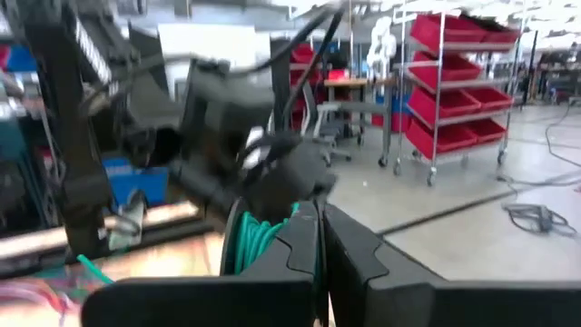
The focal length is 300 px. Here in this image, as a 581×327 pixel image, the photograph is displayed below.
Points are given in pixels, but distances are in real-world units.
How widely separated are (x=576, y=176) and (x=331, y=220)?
3.78m

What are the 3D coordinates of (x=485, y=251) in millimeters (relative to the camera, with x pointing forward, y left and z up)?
(1723, -1149, -511)

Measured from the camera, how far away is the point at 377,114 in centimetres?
345.9

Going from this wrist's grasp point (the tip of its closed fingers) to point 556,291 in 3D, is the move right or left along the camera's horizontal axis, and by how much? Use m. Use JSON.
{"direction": "right", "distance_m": 0.022}

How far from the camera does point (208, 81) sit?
23.7cm

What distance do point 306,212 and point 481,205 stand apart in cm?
267.3

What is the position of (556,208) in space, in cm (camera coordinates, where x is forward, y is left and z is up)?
(217.0, -197.8, -32.4)

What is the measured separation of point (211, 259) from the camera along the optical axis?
0.49 metres

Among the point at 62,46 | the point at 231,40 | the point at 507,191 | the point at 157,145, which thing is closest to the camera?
the point at 157,145

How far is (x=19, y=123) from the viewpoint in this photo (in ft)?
5.85

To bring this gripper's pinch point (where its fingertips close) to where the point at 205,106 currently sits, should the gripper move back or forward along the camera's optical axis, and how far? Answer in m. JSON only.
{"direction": "forward", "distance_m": 0.126}

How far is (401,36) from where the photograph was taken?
10.094 feet

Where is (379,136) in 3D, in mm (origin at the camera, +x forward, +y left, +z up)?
(4711, -1404, 456)

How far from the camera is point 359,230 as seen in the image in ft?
0.26

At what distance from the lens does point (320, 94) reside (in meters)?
3.94

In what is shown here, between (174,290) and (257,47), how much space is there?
5193 millimetres

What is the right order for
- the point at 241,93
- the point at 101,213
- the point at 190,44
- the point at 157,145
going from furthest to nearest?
1. the point at 190,44
2. the point at 101,213
3. the point at 157,145
4. the point at 241,93

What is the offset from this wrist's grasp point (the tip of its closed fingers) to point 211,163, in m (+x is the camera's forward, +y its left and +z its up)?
(0.152, 0.082, 0.020)

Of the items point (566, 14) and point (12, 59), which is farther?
point (566, 14)

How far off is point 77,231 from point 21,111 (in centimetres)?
199.9

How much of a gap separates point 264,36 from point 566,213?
446.4 cm

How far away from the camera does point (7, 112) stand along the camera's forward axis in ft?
5.84

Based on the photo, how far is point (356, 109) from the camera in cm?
345.7

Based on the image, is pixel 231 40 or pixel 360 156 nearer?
pixel 360 156

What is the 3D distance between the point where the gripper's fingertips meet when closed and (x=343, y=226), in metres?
0.03

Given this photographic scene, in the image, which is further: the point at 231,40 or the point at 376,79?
the point at 231,40

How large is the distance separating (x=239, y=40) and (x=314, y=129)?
2.10 m
